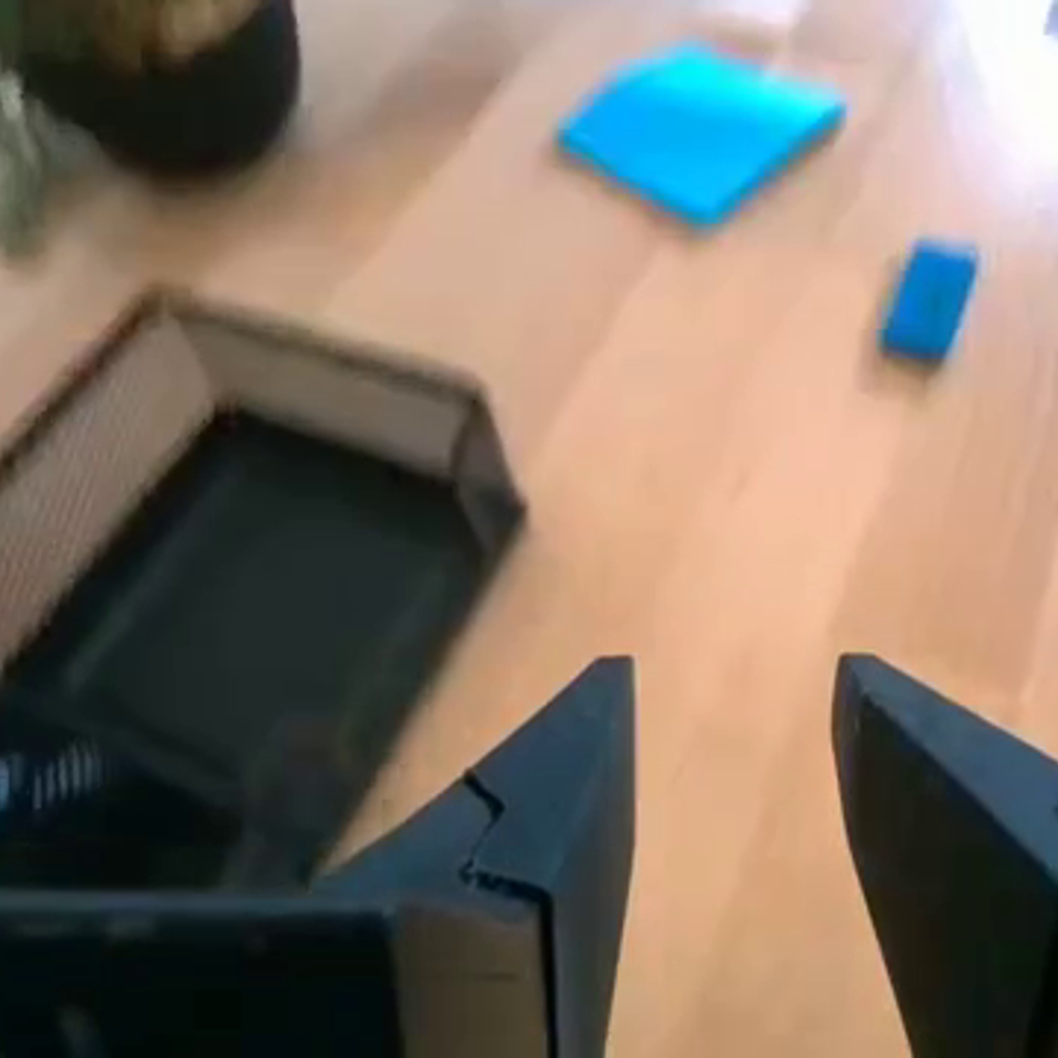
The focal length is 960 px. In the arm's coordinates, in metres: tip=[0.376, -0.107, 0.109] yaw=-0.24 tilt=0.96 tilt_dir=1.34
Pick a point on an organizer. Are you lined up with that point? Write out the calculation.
Organizer: at (236, 589)
Going straight down, the gripper lands at: (679, 933)
Offset right in the picture: about -0.116 m
Offset up in the picture: about 0.087 m
Picture right, in the arm's axes = (cos(yaw), sin(yaw)) = (cos(-0.24), sin(-0.24)) = (0.971, -0.238)
Picture up, in the arm's axes = (-sin(yaw), cos(yaw)) = (0.238, 0.971)
Move = offset right * picture right + offset up * picture up = -0.116 * (0.971, -0.238) + 0.087 * (0.238, 0.971) = (-0.092, 0.112) m
Goal = tip + move = (0.376, -0.107) + (-0.092, 0.112) = (0.284, 0.005) m
Length of the move = sqrt((-0.092)^2 + 0.112^2) = 0.145 m
Lined up (within 0.02 m)? 0.145 >= 0.02, so no
